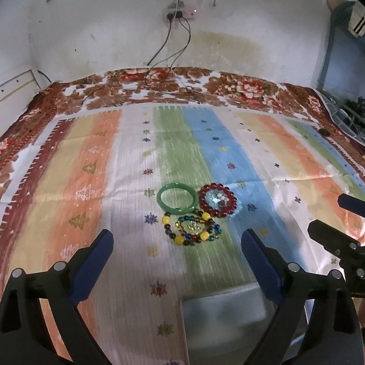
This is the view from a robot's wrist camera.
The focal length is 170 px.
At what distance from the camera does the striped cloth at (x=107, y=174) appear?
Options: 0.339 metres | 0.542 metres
0.339 metres
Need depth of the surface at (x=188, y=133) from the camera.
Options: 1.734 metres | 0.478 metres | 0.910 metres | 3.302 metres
0.478 metres
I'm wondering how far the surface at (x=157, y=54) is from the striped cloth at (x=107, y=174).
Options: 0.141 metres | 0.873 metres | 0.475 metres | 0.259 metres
0.873 metres
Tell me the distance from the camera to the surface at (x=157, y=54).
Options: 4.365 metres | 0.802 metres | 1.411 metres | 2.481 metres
0.802 metres
